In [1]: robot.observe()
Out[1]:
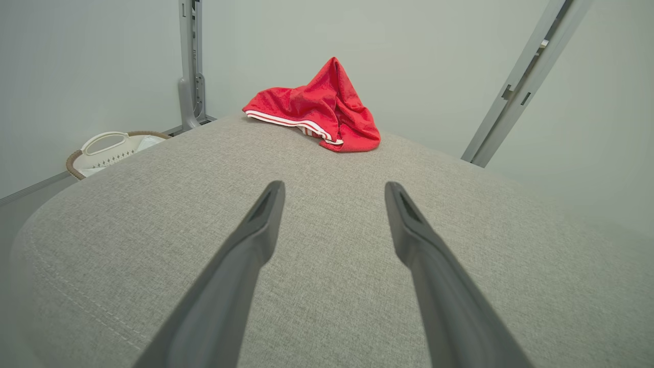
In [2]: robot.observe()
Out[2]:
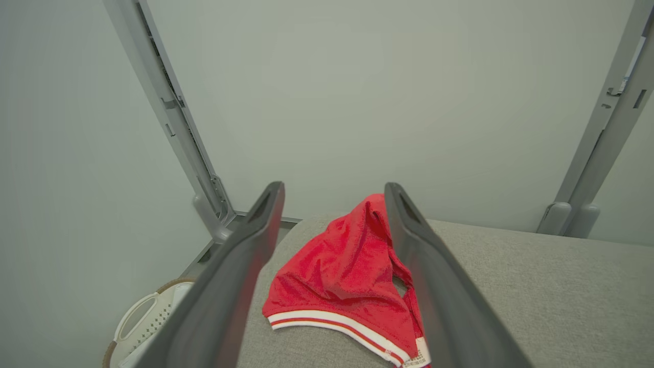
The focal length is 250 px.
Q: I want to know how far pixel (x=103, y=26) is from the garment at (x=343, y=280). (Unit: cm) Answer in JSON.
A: {"estimate_cm": 65.6}
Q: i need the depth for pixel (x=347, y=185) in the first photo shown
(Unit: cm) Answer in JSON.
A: {"estimate_cm": 31.3}
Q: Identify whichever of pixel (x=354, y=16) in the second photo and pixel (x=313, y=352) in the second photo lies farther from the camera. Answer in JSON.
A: {"estimate": "pixel (x=354, y=16) in the second photo"}
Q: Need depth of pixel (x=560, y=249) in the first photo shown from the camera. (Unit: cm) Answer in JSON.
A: {"estimate_cm": 29.9}
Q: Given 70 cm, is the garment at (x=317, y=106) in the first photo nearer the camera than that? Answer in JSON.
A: {"estimate": true}
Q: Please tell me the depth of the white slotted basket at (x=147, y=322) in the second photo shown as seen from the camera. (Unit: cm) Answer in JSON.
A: {"estimate_cm": 56.2}
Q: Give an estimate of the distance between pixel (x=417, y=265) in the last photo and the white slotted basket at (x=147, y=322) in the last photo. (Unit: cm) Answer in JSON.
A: {"estimate_cm": 73.4}
